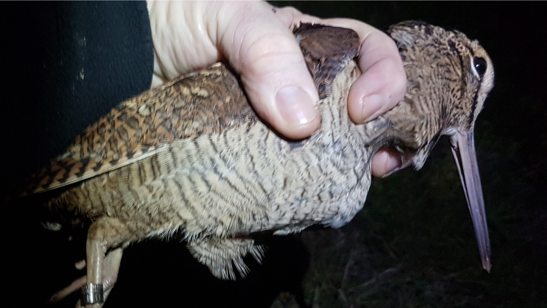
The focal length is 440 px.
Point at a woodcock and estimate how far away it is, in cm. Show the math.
Location: (251, 163)
Edges: (48, 215), (491, 87)
Apparent span = √((491 - 48)² + (215 - 87)²) = 461 px
Physical span ≈ 23.0 cm
Depth = focal length · physical span / apparent span = 440 · 23.0 / 461 = 22.0 cm
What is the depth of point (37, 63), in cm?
22.0
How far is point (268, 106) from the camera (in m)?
0.21
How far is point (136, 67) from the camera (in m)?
0.27
